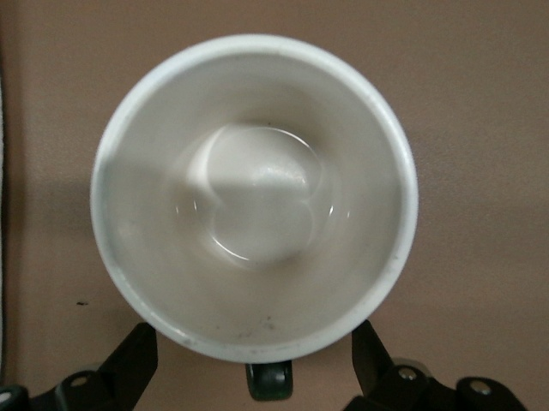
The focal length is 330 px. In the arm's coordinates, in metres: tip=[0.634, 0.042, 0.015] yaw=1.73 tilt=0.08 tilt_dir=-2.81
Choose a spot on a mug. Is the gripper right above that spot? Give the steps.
Mug: pixel (254, 184)
Where the gripper would land: (257, 315)
Gap right in the picture ≈ -0.001 m
Gap up in the picture ≈ 0.072 m
Picture right, in the arm's axes = (cos(yaw), sin(yaw)) = (cos(1.73), sin(1.73)) = (-0.159, 0.987)
Picture up, in the arm's axes = (-sin(yaw), cos(yaw)) = (-0.987, -0.159)
Move = gap right · picture right + gap up · picture up = -0.001 · (-0.159, 0.987) + 0.072 · (-0.987, -0.159) = (-0.071, -0.012) m
Target = tip + move = (0.634, 0.042) + (-0.071, -0.012) = (0.563, 0.030) m
Distance to move = √((-0.071)² + (-0.012)²) = 0.072 m
Lined up (within 0.02 m)? 0.072 ≥ 0.02, so no
